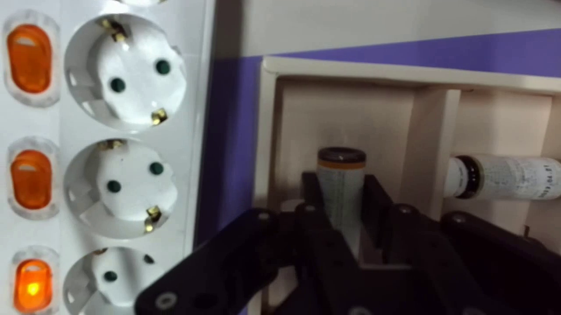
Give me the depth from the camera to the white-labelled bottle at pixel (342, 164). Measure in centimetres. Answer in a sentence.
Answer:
I'd say 15.0 centimeters.
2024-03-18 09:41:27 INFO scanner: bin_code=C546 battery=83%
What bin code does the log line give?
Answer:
The bin code in the log line is C546.
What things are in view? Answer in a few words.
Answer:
Power strip, divided box, two small cylindrical containers, black gripper
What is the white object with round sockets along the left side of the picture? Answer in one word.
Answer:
Powerstrip
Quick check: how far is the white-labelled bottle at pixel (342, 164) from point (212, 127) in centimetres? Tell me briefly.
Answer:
Around 6.6 centimeters, point to point.
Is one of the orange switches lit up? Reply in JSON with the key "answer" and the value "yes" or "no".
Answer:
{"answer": "yes"}
